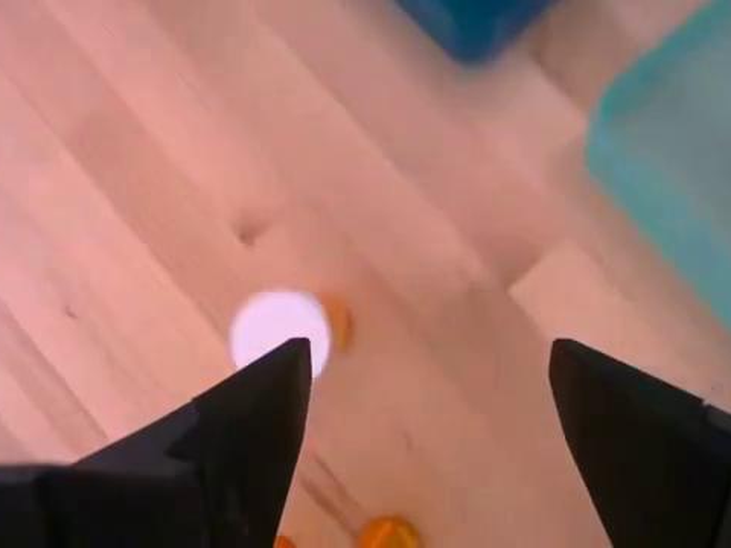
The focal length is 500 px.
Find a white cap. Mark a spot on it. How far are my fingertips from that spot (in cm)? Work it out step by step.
Where the fingertips would meet: at (442, 359), depth ≈ 10.9 cm
White cap: at (280, 317), depth ≈ 20.6 cm
Ahead = object depth - fingertip depth = 20.6 - 10.9 = 9.7 cm
Right of the fingertips ≈ -5.8 cm
Down from the fingertips ≈ -0.1 cm
Distance = √(ahead² + right² + down²) = √(9.7² + (-5.8)² + (-0.1)²) = 11.3 cm
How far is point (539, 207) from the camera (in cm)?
25.8
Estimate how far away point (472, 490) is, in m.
0.253
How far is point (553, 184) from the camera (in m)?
0.258
